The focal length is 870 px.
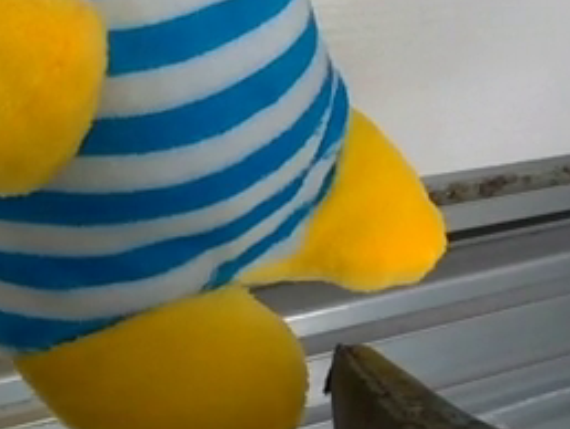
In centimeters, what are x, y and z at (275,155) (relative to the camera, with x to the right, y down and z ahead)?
(-0.2, -0.9, 14.3)

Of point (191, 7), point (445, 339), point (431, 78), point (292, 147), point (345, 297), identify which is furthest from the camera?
point (445, 339)

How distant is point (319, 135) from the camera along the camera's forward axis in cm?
15.8

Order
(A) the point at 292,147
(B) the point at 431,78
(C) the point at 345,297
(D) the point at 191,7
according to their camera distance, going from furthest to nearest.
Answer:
(C) the point at 345,297 > (B) the point at 431,78 > (A) the point at 292,147 > (D) the point at 191,7

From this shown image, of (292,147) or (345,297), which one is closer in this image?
(292,147)

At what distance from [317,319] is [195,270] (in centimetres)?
12.7

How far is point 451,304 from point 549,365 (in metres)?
0.067

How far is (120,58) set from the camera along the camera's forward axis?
0.382 feet

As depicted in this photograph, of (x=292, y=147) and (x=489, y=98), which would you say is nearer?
(x=292, y=147)

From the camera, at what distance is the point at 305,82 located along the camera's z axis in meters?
0.148

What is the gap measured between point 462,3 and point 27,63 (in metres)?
0.160

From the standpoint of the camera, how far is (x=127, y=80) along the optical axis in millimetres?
118

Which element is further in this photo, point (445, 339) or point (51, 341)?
point (445, 339)

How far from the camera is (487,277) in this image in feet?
0.954

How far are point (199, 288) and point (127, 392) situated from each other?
2.1cm

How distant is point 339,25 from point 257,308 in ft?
0.320

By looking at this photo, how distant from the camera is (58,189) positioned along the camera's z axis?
0.125 m

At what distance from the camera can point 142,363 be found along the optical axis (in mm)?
135

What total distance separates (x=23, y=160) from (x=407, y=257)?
0.307 ft

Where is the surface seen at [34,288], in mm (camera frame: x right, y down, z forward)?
(-40, 12, 133)

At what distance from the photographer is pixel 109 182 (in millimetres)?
125

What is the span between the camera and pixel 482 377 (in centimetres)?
31.9

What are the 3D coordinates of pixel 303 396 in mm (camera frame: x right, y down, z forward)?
(3, 31, 145)
